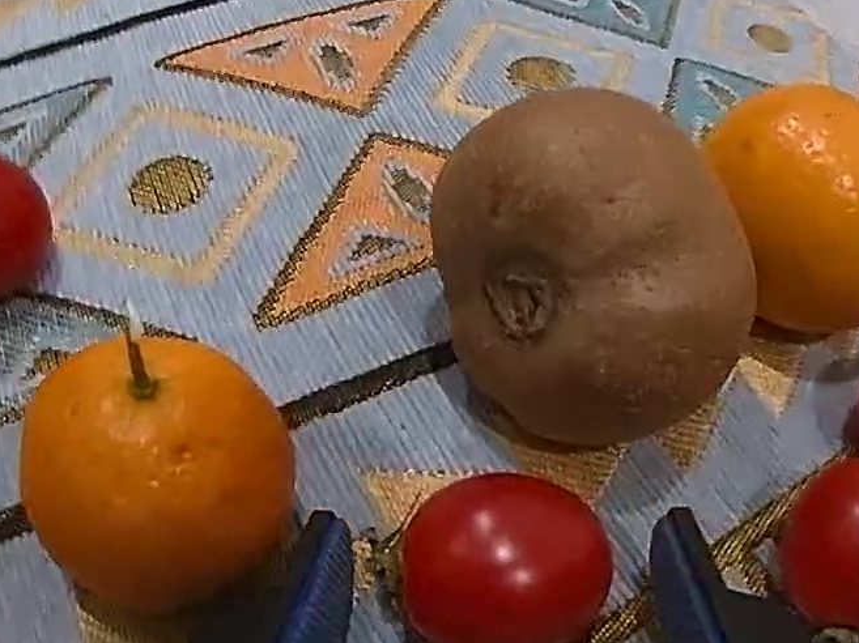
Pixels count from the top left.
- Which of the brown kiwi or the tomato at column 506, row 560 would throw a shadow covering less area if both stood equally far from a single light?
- the tomato
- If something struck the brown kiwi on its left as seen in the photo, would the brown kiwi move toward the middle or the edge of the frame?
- the edge
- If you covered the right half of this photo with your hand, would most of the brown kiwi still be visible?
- no
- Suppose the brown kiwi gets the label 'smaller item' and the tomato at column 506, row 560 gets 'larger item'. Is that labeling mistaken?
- yes
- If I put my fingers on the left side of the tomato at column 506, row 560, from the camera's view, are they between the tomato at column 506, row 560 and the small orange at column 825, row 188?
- no
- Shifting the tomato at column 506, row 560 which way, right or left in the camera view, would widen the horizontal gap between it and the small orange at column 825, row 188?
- left
